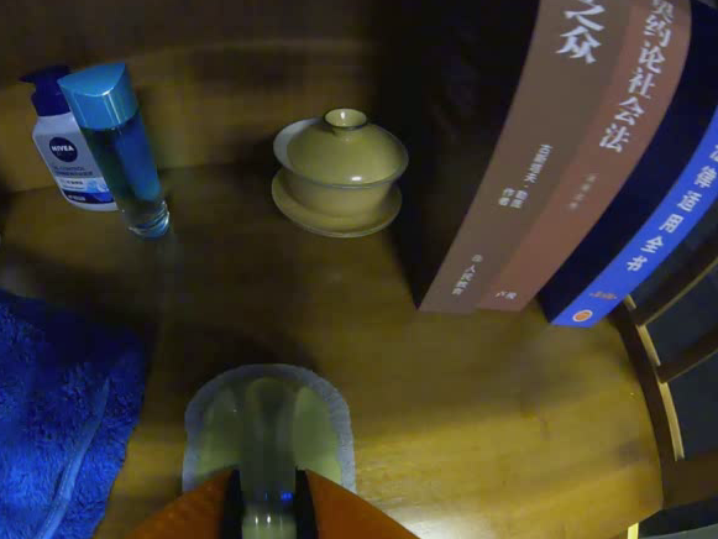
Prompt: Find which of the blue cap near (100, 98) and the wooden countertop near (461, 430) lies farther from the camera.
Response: The wooden countertop is the more distant one.

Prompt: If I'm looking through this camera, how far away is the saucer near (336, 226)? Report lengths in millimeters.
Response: It's 252 mm away.

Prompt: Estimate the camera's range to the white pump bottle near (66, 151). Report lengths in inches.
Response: Estimated at 7.9 in.

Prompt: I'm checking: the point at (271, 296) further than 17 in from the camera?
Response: No.

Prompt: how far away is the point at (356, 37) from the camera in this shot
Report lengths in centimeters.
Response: 22.4 cm from the camera.

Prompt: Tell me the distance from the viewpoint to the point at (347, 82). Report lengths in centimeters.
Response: It's roughly 25.3 cm from the lens.

